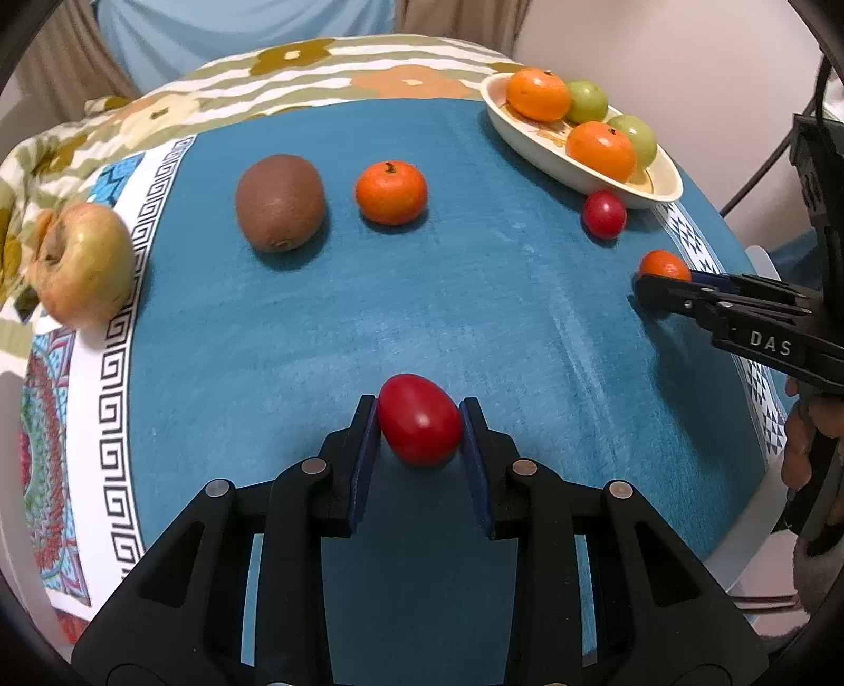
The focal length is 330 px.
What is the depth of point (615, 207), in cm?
17.1
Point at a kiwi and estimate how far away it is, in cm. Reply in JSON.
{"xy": [279, 196], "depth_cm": 13.5}
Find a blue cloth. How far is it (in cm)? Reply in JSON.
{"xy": [256, 355], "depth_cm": 13.3}
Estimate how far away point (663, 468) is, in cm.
12.3
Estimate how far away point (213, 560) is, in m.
0.041
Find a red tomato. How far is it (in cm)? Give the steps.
Pixel: (417, 415)
Endpoints: (387, 439), (449, 397)
Apparent span = sqrt((449 - 387)**2 + (439 - 397)**2) = 75 px
True span ~ 2.5 cm
Depth = focal length * true span / apparent span = 330 * 2.5 / 75 = 11.0 cm
